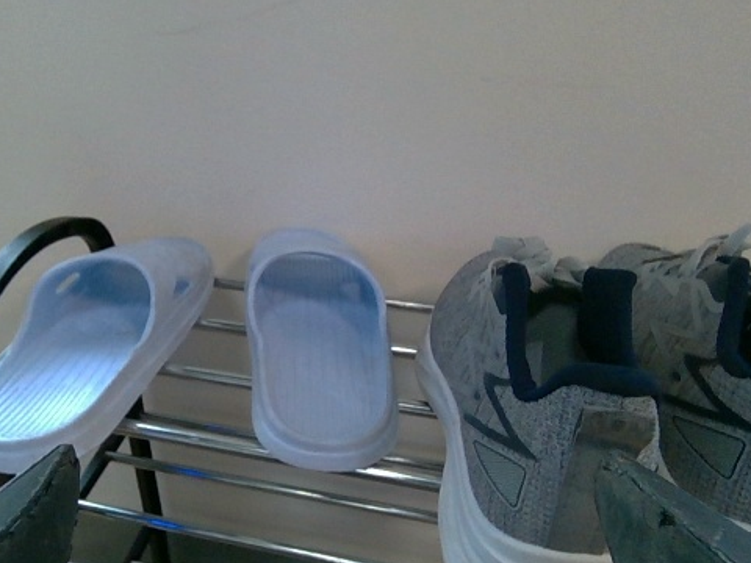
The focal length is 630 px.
In the left-right direction, the grey sneaker @ (529, 429) is displaced from the claw by 79 mm right.
In the gripper's forward direction, the gap from the tips to the grey sneaker @ (529, 429) measures 100 mm.
